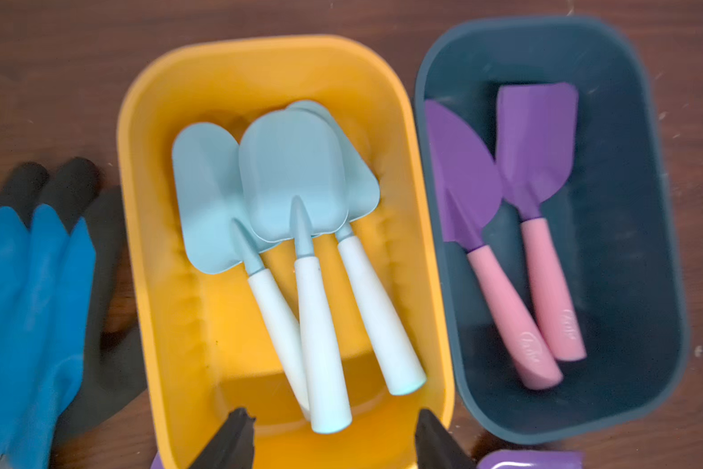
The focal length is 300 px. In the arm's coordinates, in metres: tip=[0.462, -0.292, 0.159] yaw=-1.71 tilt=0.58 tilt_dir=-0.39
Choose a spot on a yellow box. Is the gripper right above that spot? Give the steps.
Yellow box: pixel (196, 82)
Where the gripper would land: (304, 339)
Offset right in the picture ≈ -0.066 m
Offset up in the picture ≈ 0.147 m
Picture right, in the arm's axes = (cos(yaw), sin(yaw)) = (cos(-1.71), sin(-1.71)) = (-0.139, -0.990)
Picture up, in the arm's axes = (-sin(yaw), cos(yaw)) = (0.990, -0.139)
Move = offset right * picture right + offset up * picture up = -0.066 * (-0.139, -0.990) + 0.147 * (0.990, -0.139) = (0.155, 0.045) m
New position = tip + move = (0.462, -0.292) + (0.155, 0.045) = (0.617, -0.247) m
Length of the move = sqrt(0.155^2 + 0.045^2) = 0.161 m
Lined up (within 0.02 m)? 0.161 >= 0.02, so no
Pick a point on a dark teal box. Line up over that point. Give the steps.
Dark teal box: pixel (625, 239)
Where the gripper would land: (304, 339)
Offset right in the picture ≈ 0.249 m
Offset up in the picture ≈ 0.062 m
Picture right, in the arm's axes = (cos(yaw), sin(yaw)) = (cos(-1.71), sin(-1.71)) = (-0.139, -0.990)
Picture up, in the arm's axes = (-sin(yaw), cos(yaw)) = (0.990, -0.139)
Move = offset right * picture right + offset up * picture up = 0.249 * (-0.139, -0.990) + 0.062 * (0.990, -0.139) = (0.027, -0.255) m
New position = tip + move = (0.462, -0.292) + (0.027, -0.255) = (0.489, -0.547) m
Length of the move = sqrt(0.027^2 + (-0.255)^2) = 0.256 m
Lined up before the move (within 0.02 m)? 0.256 >= 0.02, so no
